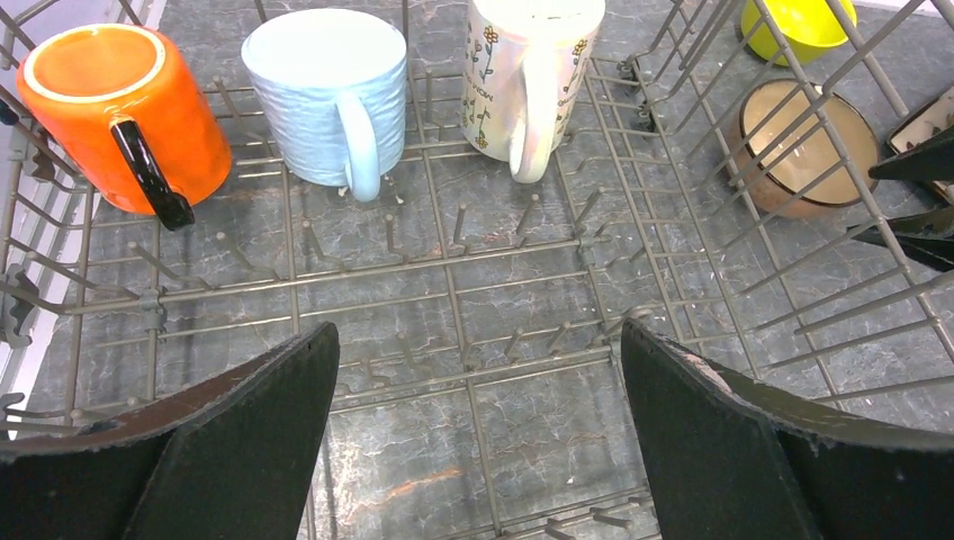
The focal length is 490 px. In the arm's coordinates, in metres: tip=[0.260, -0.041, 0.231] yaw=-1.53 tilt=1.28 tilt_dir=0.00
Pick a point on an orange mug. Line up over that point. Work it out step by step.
Orange mug: pixel (110, 92)
Going straight down, the gripper lands at: (441, 414)
Offset right in the image ≈ -0.189 m
Offset up in the image ≈ 0.150 m
Image right, in the arm's axes = (cos(yaw), sin(yaw)) = (cos(-1.53), sin(-1.53)) = (0.041, -0.999)
Image up, in the arm's axes = (-sin(yaw), cos(yaw)) = (0.999, 0.041)
Move = offset right × image right + offset up × image up = -0.189 × (0.041, -0.999) + 0.150 × (0.999, 0.041) = (0.142, 0.195) m
Goal = tip + move = (0.260, -0.041) + (0.142, 0.195) = (0.402, 0.154) m
Length of the move = √(0.142² + 0.195²) = 0.241 m
Lined up before the move (within 0.02 m)? 0.241 ≥ 0.02, so no
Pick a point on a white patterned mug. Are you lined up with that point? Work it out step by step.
White patterned mug: pixel (531, 36)
Going straight down, the gripper lands at: (441, 414)
Offset right in the image ≈ 0.040 m
Offset up in the image ≈ 0.201 m
Image right, in the arm's axes = (cos(yaw), sin(yaw)) = (cos(-1.53), sin(-1.53)) = (0.041, -0.999)
Image up, in the arm's axes = (-sin(yaw), cos(yaw)) = (0.999, 0.041)
Move = offset right × image right + offset up × image up = 0.040 × (0.041, -0.999) + 0.201 × (0.999, 0.041) = (0.202, -0.032) m
Goal = tip + move = (0.260, -0.041) + (0.202, -0.032) = (0.462, -0.073) m
Length of the move = √(0.202² + (-0.032)²) = 0.205 m
Lined up (within 0.02 m)? 0.205 ≥ 0.02, so no
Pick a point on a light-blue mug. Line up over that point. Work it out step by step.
Light-blue mug: pixel (323, 55)
Going straight down, the gripper lands at: (441, 414)
Offset right in the image ≈ -0.085 m
Offset up in the image ≈ 0.197 m
Image right, in the arm's axes = (cos(yaw), sin(yaw)) = (cos(-1.53), sin(-1.53)) = (0.041, -0.999)
Image up, in the arm's axes = (-sin(yaw), cos(yaw)) = (0.999, 0.041)
Move = offset right × image right + offset up × image up = -0.085 × (0.041, -0.999) + 0.197 × (0.999, 0.041) = (0.193, 0.093) m
Goal = tip + move = (0.260, -0.041) + (0.193, 0.093) = (0.453, 0.052) m
Length of the move = √(0.193² + 0.093²) = 0.214 m
Lined up before the move (within 0.02 m)? 0.214 ≥ 0.02, so no
